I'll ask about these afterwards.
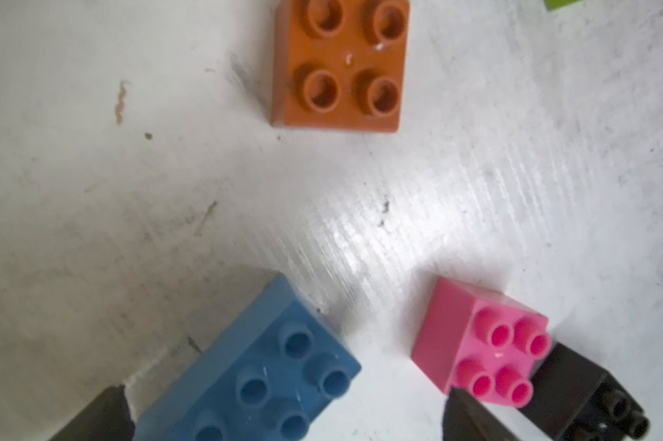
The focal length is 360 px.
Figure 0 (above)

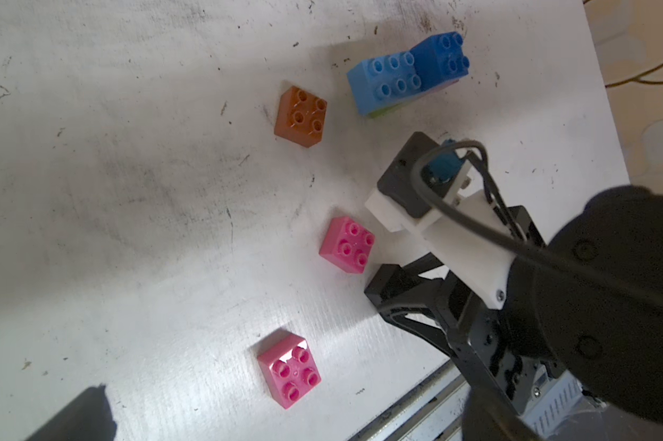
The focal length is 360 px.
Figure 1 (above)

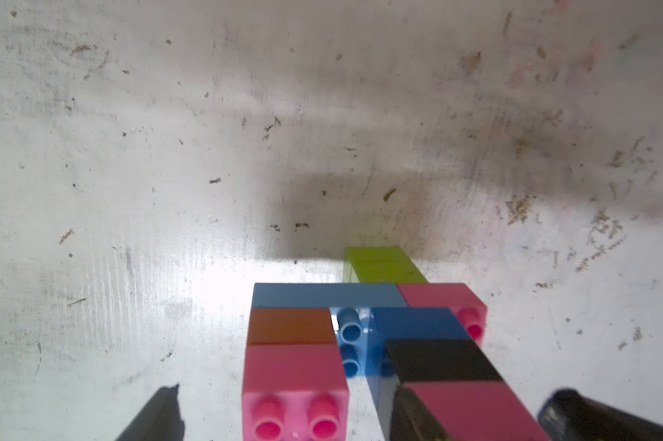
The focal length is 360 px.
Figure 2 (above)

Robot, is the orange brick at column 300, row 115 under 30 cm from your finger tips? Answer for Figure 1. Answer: Yep.
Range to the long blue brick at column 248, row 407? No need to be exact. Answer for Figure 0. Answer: That's 9 cm.
